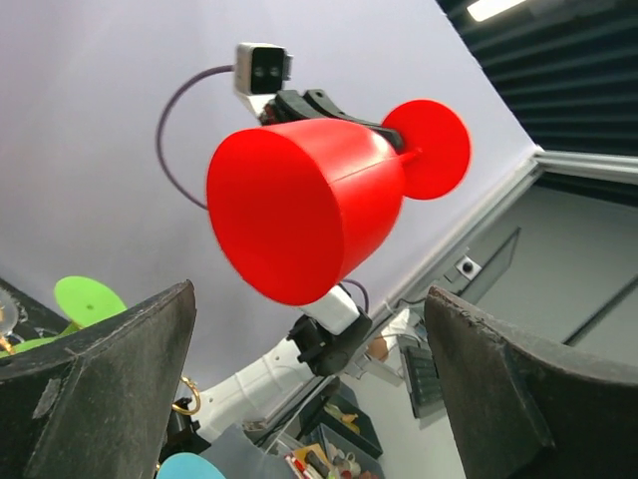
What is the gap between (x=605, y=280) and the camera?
8.769ft

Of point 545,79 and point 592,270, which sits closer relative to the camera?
point 545,79

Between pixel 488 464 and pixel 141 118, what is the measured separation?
0.786m

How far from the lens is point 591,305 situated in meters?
2.616

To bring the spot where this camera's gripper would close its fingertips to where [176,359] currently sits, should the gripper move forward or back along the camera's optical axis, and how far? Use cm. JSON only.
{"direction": "back", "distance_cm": 2.1}

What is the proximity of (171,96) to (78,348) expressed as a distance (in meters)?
0.734

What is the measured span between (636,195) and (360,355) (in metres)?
3.042

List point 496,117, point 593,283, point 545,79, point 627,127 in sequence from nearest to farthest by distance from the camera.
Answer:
point 496,117 < point 627,127 < point 545,79 < point 593,283

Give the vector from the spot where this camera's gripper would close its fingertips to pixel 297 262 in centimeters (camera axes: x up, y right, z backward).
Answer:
(1.0, -0.4, -1.9)

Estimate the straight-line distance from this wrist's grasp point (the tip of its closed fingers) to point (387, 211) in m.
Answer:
0.060

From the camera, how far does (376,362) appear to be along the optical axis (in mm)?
1006

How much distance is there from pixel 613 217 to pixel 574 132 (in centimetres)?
82.4

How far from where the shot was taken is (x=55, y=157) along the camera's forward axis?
72.7 centimetres

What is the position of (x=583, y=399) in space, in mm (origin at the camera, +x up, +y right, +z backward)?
(-24, 42, -59)

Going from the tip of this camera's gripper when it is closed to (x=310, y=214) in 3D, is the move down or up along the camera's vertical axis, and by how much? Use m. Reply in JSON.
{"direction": "up", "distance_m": 0.030}

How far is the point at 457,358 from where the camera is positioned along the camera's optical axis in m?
0.112

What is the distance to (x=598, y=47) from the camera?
208.2 cm

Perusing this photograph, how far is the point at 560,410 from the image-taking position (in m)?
0.065

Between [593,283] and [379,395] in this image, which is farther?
[379,395]

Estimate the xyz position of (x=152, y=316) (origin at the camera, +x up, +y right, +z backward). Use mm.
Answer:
(-21, -45, -109)

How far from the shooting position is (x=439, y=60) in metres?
0.770

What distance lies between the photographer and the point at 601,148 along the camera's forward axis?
8.326 ft

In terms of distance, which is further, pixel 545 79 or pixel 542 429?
pixel 545 79

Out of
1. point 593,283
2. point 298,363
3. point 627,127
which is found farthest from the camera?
point 593,283

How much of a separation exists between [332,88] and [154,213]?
431 mm

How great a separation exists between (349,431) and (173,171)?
2.496m

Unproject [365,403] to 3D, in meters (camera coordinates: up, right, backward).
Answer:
(-1.364, 0.455, -3.299)
